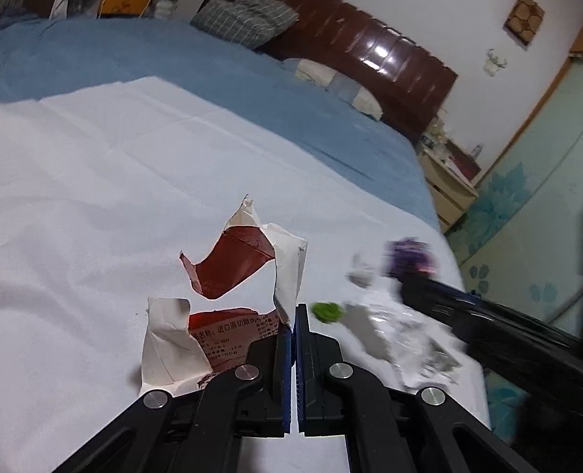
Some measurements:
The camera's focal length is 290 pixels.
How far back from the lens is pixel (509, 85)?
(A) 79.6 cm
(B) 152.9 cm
(B) 152.9 cm

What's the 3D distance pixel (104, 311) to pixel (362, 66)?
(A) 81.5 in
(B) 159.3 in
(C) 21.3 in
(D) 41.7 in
(A) 81.5 in

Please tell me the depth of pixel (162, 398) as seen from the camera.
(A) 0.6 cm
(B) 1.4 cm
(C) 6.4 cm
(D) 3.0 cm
(C) 6.4 cm

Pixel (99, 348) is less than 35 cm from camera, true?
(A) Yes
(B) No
(A) Yes

